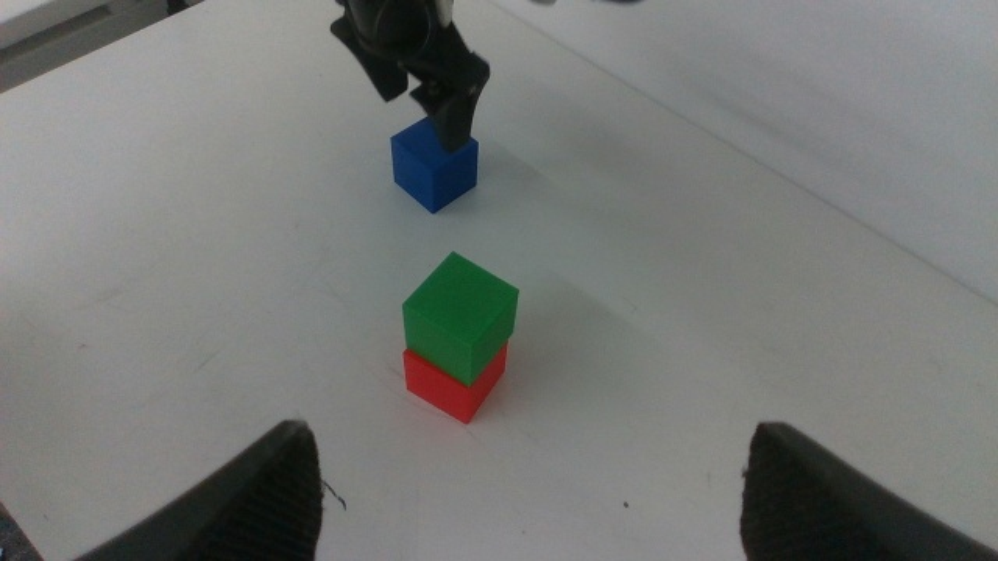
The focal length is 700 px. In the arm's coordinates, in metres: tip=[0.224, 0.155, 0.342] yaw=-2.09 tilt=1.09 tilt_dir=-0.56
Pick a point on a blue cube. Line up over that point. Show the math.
Blue cube: at (434, 162)
Where the gripper would land: below the picture
Error right in the picture ≈ -0.037 m
Error up in the picture ≈ 0.376 m
Picture right, in the arm's axes = (cos(yaw), sin(yaw)) = (cos(-2.09), sin(-2.09)) = (-0.496, -0.868)
Picture up, in the arm's axes = (-sin(yaw), cos(yaw)) = (0.868, -0.496)
Move = error right · picture right + error up · picture up = -0.037 · (-0.496, -0.868) + 0.376 · (0.868, -0.496) = (0.345, -0.154) m
New position = tip + move = (0.224, 0.155) + (0.345, -0.154) = (0.569, 0.001) m
Length of the move = √(0.345² + (-0.154)²) = 0.378 m
Lined up before the move (within 0.02 m)? 0.378 ≥ 0.02, so no
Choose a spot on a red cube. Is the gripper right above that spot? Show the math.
Red cube: at (454, 384)
Where the gripper would land: below the picture
Error right in the picture ≈ -0.014 m
Error up in the picture ≈ 0.194 m
Picture right, in the arm's axes = (cos(yaw), sin(yaw)) = (cos(-2.09), sin(-2.09)) = (-0.496, -0.868)
Picture up, in the arm's axes = (-sin(yaw), cos(yaw)) = (0.868, -0.496)
Move = error right · picture right + error up · picture up = -0.014 · (-0.496, -0.868) + 0.194 · (0.868, -0.496) = (0.175, -0.084) m
New position = tip + move = (0.224, 0.155) + (0.175, -0.084) = (0.399, 0.071) m
Length of the move = √(0.175² + (-0.084)²) = 0.194 m
Lined up (within 0.02 m)? 0.194 ≥ 0.02, so no
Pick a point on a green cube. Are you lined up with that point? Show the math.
Green cube: at (460, 317)
Where the gripper would land: below the picture
Error right in the picture ≈ -0.013 m
Error up in the picture ≈ 0.201 m
Picture right, in the arm's axes = (cos(yaw), sin(yaw)) = (cos(-2.09), sin(-2.09)) = (-0.496, -0.868)
Picture up, in the arm's axes = (-sin(yaw), cos(yaw)) = (0.868, -0.496)
Move = error right · picture right + error up · picture up = -0.013 · (-0.496, -0.868) + 0.201 · (0.868, -0.496) = (0.181, -0.088) m
New position = tip + move = (0.224, 0.155) + (0.181, -0.088) = (0.405, 0.067) m
Length of the move = √(0.181² + (-0.088)²) = 0.201 m
Lined up (within 0.02 m)? 0.201 ≥ 0.02, so no
